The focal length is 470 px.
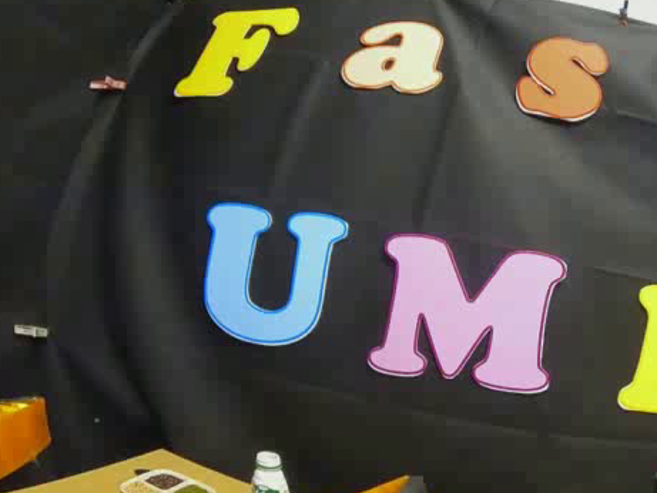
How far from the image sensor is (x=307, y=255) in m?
1.040

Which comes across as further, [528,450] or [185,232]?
[185,232]

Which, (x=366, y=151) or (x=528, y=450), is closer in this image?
(x=528, y=450)

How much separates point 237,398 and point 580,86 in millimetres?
1195

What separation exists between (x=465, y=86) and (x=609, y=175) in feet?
1.427

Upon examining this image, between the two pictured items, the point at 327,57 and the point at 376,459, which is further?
the point at 327,57

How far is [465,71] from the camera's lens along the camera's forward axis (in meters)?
1.051

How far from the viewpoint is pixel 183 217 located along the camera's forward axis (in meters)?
1.097

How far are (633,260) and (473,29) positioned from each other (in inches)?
32.09

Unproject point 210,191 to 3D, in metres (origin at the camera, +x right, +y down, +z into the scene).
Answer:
(-0.303, -0.148, 1.105)

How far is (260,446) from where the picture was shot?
0.996m

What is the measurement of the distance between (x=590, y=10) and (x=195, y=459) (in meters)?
1.724

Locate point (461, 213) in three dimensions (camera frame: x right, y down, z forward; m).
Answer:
(0.288, -0.084, 0.976)

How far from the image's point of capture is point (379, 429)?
92.4 cm

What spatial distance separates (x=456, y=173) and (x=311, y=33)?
628 mm

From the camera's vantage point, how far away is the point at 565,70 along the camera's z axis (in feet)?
3.246

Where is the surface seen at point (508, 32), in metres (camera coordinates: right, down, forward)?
(0.413, -0.667, 1.052)

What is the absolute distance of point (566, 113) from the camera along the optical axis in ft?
3.145

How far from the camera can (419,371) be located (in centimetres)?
92.4

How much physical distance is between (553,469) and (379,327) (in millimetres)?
513

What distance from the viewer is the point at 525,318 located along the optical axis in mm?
873
